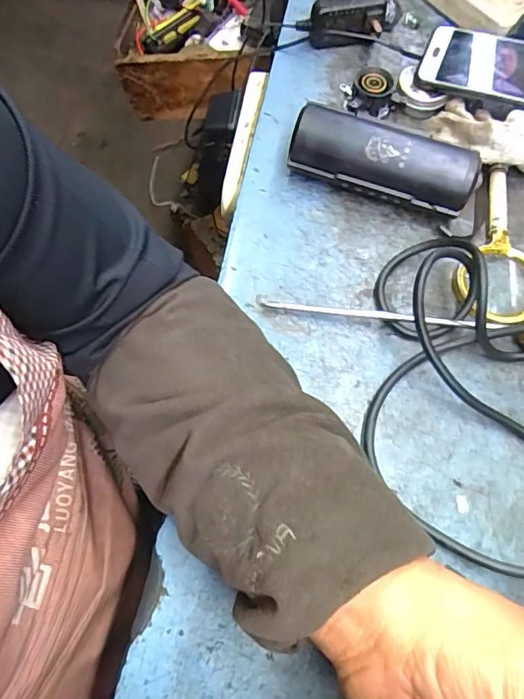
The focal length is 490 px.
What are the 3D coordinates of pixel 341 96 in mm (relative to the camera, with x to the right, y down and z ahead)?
(78, -247, 479)

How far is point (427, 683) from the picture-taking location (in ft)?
0.62

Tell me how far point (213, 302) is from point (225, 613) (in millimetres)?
192

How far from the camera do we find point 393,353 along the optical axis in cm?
37.7

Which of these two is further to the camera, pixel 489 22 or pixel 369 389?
pixel 489 22

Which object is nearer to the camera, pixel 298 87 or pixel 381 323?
pixel 381 323

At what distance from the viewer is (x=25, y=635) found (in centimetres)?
31.2

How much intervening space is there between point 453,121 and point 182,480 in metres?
0.40

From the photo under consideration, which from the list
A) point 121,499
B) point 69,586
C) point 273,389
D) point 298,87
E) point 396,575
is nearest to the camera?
point 396,575

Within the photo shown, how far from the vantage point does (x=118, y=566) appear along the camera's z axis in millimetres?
381

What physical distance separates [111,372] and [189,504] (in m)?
0.09

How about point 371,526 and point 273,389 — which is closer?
point 371,526

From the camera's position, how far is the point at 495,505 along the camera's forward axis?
33.9 centimetres

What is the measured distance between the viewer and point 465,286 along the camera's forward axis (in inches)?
15.75

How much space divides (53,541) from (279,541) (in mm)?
190

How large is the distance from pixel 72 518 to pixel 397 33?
0.56 metres

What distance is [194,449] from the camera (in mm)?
248

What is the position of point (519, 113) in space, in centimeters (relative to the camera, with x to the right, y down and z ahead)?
(22.9, -21.0, 43.7)

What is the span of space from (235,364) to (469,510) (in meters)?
0.20

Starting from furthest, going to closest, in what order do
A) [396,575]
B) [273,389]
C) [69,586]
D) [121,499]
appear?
1. [121,499]
2. [69,586]
3. [273,389]
4. [396,575]

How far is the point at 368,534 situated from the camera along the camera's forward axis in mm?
213

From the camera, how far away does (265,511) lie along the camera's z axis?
22.7cm

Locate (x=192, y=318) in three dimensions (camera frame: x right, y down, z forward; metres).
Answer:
(-0.041, -0.018, 0.288)
